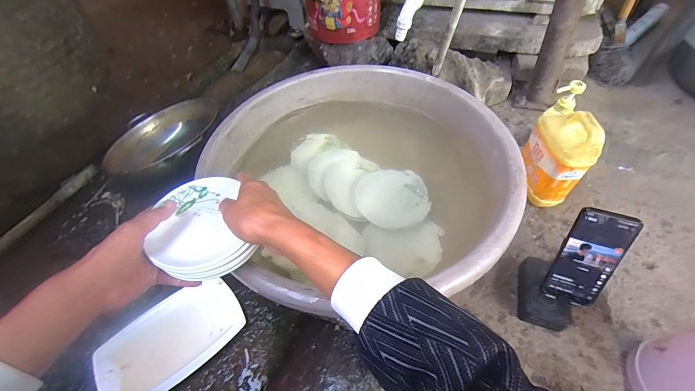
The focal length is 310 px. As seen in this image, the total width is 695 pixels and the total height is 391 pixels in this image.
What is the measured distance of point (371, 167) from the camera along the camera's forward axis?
2.248 feet

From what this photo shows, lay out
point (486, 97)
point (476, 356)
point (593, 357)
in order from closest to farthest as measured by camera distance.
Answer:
point (476, 356)
point (593, 357)
point (486, 97)

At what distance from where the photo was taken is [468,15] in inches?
45.72

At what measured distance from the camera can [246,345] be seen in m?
0.693

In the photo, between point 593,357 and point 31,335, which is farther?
point 593,357

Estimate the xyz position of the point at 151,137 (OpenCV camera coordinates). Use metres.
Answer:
(-0.628, -0.186, 1.002)

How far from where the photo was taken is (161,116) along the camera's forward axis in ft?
3.281

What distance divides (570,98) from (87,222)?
124.3 centimetres

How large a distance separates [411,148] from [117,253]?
0.590m

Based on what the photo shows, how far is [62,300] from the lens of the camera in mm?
317

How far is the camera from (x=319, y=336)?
2.203ft

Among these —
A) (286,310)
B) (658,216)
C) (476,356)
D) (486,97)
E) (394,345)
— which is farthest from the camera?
(486,97)

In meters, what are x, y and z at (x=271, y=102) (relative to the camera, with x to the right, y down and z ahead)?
(-0.168, -0.205, 0.686)

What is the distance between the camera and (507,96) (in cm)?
109.4

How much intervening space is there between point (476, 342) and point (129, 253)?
1.229ft

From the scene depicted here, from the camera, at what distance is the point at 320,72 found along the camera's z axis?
28.08 inches

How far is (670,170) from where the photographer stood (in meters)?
0.947

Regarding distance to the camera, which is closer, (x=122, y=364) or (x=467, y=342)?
(x=467, y=342)

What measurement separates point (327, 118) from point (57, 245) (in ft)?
2.682

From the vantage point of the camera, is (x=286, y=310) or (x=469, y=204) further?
(x=286, y=310)

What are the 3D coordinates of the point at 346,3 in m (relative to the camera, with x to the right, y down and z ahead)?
(-0.004, -0.612, 0.996)

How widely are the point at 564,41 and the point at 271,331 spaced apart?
113.1cm

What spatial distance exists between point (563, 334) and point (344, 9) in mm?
1040
